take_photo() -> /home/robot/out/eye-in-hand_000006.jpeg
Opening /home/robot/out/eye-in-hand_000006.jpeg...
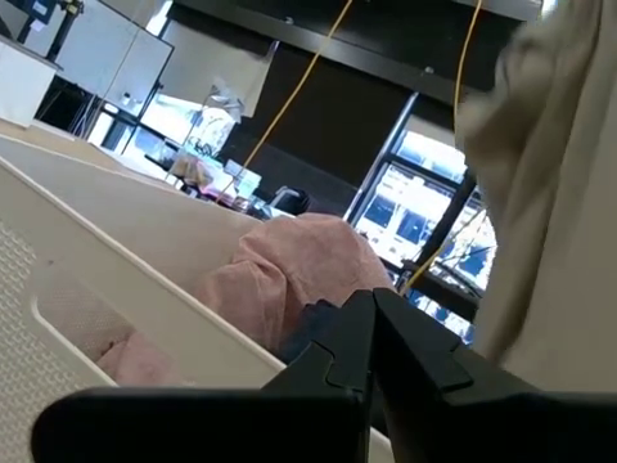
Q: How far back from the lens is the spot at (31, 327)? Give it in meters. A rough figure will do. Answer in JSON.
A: {"result_m": 0.19}
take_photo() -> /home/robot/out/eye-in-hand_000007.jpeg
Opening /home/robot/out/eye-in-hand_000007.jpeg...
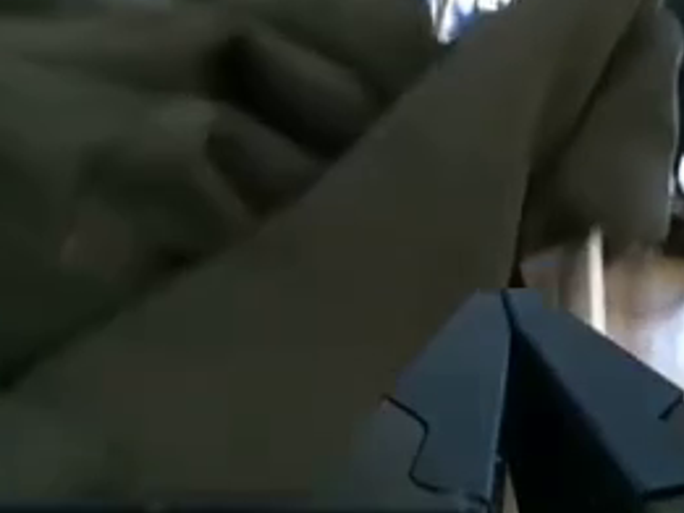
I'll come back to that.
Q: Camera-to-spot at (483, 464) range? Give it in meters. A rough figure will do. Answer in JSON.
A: {"result_m": 0.06}
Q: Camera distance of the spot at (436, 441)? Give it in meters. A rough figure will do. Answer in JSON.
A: {"result_m": 0.07}
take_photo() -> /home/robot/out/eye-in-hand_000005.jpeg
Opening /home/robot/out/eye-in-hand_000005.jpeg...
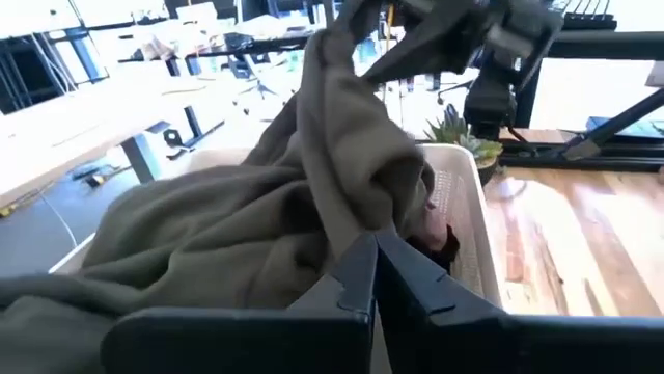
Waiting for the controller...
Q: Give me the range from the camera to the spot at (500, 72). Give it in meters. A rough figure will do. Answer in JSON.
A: {"result_m": 0.24}
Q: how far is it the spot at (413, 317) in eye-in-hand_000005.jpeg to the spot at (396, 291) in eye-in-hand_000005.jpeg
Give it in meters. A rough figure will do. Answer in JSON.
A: {"result_m": 0.01}
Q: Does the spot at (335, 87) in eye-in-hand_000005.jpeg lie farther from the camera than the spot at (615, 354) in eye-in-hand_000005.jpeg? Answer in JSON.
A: {"result": true}
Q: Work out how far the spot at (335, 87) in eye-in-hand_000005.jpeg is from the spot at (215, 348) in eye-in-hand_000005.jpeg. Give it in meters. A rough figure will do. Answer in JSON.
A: {"result_m": 0.18}
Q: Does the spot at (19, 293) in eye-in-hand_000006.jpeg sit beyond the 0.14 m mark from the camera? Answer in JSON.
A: {"result": true}
